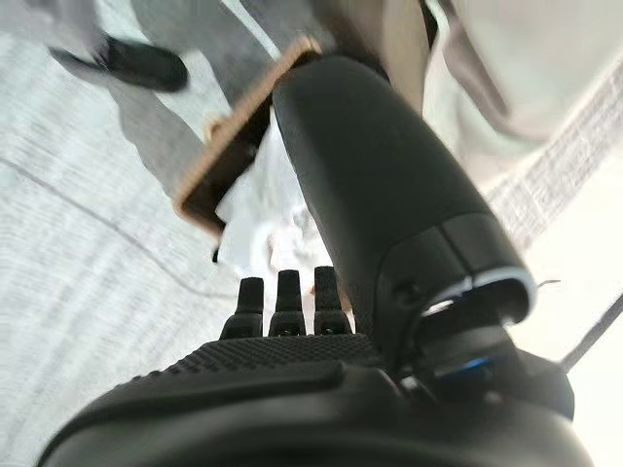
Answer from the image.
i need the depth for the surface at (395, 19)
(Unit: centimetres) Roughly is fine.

I'd say 38 centimetres.

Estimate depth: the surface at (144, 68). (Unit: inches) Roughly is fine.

Looks like 20 inches.

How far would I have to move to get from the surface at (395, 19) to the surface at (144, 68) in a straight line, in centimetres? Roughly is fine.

That's roughly 40 centimetres.

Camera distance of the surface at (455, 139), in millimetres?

Maybe 474 millimetres.

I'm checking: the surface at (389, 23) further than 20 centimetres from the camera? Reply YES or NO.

YES

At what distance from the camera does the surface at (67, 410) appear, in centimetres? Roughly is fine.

I'd say 65 centimetres.

